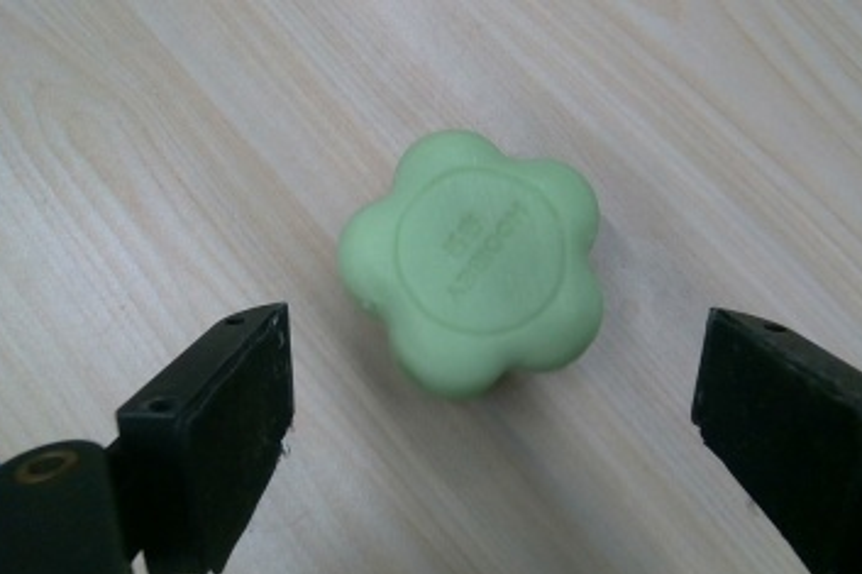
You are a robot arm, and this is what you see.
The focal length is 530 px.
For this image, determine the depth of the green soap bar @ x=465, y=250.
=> 121 millimeters
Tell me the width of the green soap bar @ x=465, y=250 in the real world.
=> 57 millimeters
